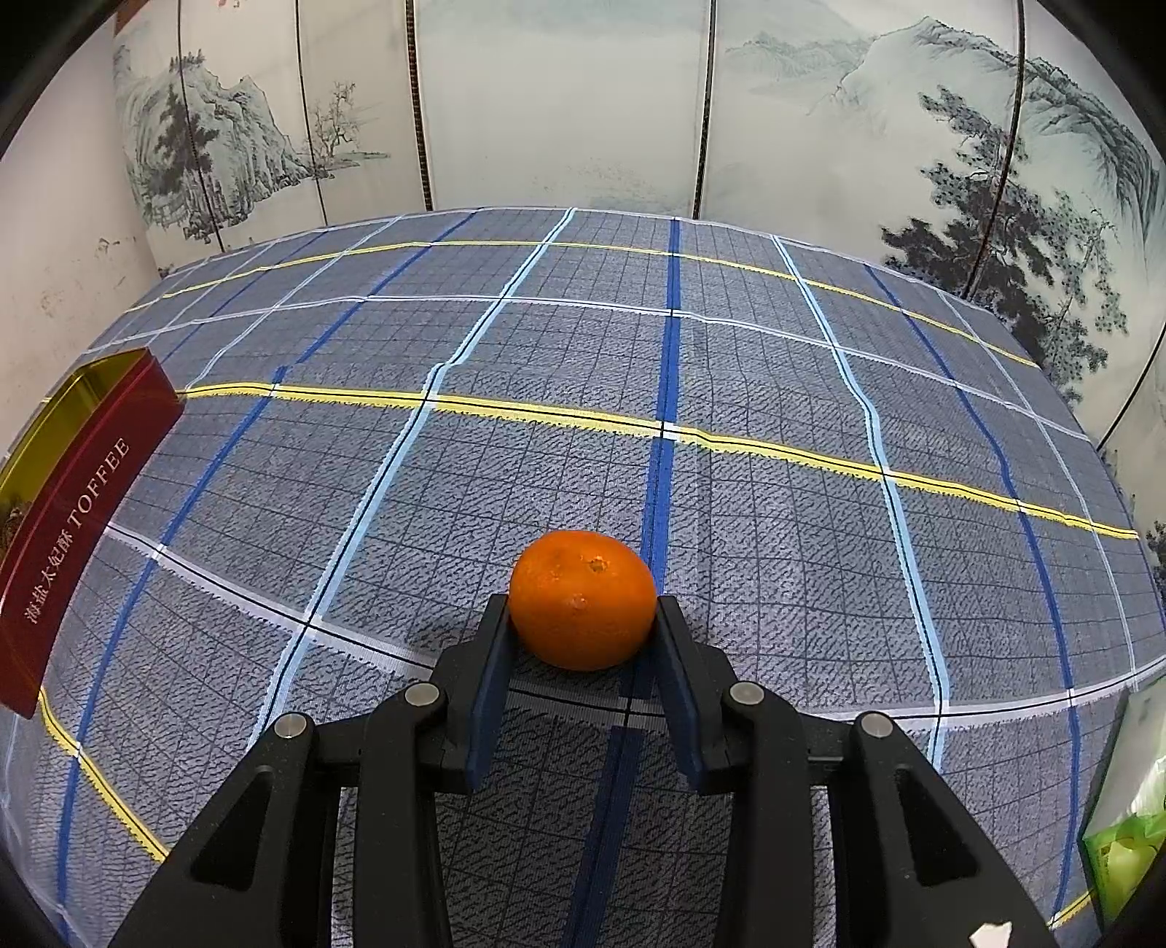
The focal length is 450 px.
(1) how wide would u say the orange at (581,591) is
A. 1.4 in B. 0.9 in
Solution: A
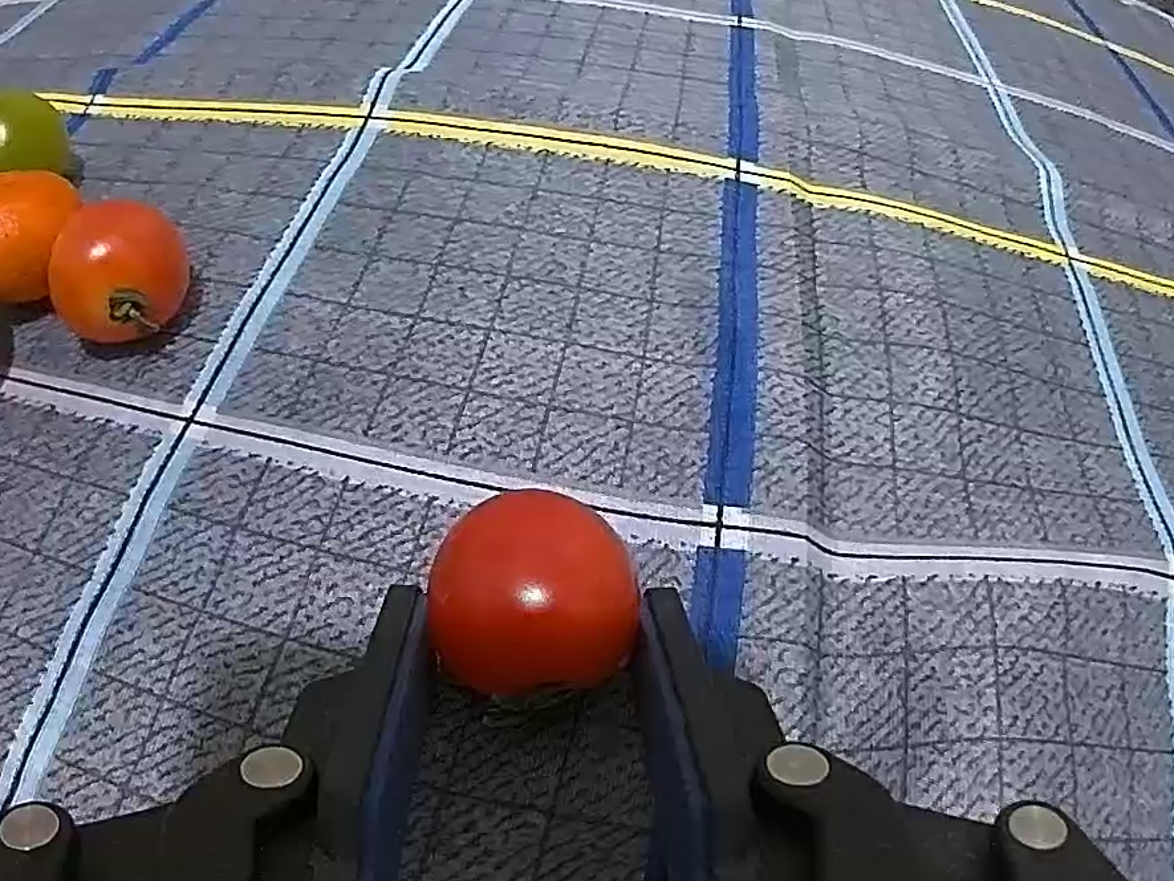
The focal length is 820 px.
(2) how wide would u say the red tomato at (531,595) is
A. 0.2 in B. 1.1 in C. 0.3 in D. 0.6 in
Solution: B
